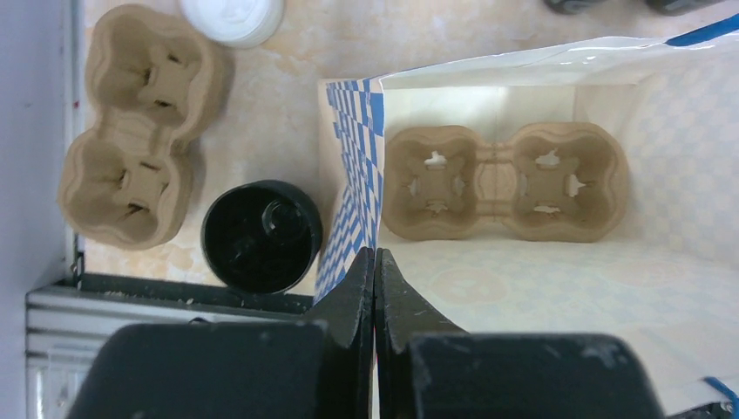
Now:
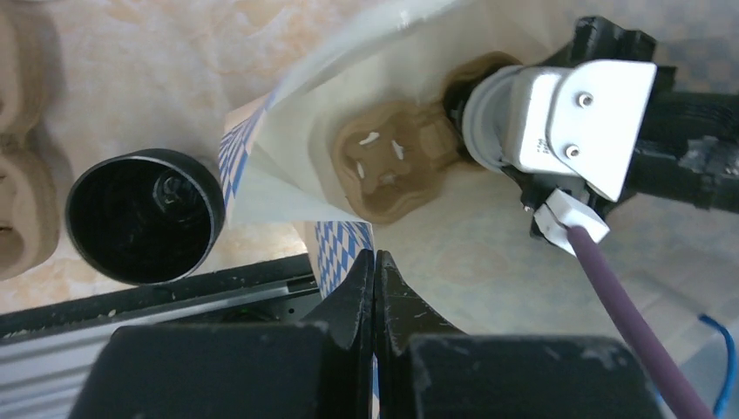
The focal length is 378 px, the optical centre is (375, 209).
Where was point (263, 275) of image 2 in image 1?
hidden
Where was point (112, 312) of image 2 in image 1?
[190, 301]
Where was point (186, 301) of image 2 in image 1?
[250, 311]
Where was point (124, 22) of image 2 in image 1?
[285, 73]
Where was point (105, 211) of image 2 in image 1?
[228, 221]
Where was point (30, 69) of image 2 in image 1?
[212, 97]
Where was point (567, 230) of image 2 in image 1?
moved
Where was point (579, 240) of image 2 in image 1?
moved
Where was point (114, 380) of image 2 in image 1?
on the gripper
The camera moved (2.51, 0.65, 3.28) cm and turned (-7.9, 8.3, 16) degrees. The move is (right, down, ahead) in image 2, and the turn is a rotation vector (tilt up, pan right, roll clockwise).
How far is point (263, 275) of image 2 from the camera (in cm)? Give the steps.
Same point in image 1: hidden, so can't triangulate
Estimated depth ~ 41.0 cm
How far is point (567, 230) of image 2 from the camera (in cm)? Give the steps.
Same point in image 1: it moved, so can't triangulate
Estimated depth ~ 15.0 cm
